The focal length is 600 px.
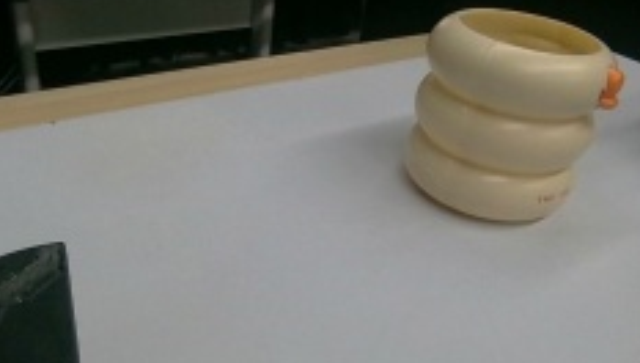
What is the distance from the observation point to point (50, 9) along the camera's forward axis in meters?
1.554

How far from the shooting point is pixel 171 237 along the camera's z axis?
0.972 ft

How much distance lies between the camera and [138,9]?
1700 millimetres

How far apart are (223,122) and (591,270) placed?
250 millimetres

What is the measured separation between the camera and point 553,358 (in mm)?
259

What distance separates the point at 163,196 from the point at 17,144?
0.102 metres

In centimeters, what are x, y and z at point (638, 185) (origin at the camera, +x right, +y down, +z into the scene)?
(22.3, 0.3, 42.0)

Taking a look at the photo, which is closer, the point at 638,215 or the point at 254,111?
the point at 638,215

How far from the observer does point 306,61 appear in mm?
591

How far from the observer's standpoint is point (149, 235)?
295mm

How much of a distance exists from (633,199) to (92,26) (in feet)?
5.096

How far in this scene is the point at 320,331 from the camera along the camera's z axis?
0.831 ft

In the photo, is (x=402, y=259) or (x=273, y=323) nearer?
(x=273, y=323)

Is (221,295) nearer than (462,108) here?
Yes

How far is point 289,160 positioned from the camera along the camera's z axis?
1.252 ft

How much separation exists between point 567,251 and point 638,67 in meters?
0.435

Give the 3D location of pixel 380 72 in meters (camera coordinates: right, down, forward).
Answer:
(0.054, -0.097, 0.546)
